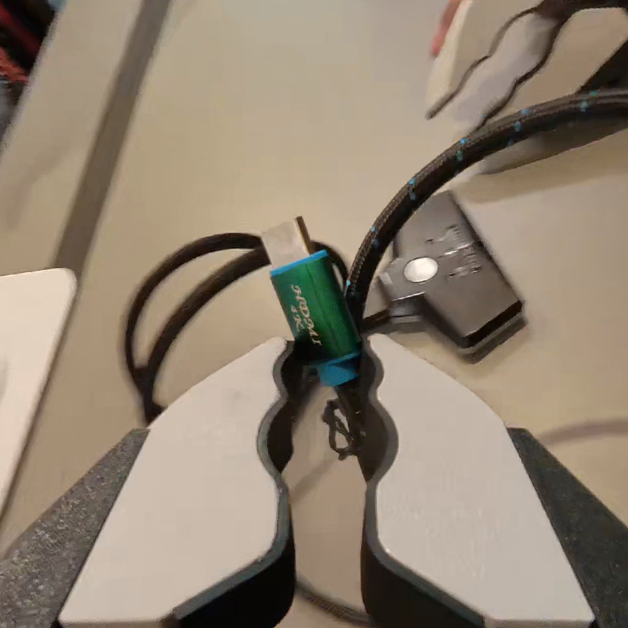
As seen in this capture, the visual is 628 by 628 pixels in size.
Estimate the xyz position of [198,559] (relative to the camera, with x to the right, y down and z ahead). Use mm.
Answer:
(-16, 34, 67)

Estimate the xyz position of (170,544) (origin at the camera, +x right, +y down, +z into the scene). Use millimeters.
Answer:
(-20, 33, 69)

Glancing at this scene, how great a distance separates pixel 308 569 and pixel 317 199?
23.7cm

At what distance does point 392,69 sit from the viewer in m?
0.39

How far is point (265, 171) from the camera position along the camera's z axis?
1.300 ft

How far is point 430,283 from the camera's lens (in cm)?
26.9

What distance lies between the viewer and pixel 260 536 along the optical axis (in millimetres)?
70

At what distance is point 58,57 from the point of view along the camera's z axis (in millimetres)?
630

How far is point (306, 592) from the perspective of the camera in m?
0.24

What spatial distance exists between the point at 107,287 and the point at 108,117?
20.4 cm

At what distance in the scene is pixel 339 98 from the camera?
1.301 feet

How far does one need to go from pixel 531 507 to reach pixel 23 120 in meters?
0.67

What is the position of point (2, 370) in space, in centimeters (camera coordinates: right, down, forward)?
(-24.8, 4.9, 41.3)

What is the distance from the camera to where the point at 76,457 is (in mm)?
344

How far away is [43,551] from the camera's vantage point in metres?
0.07
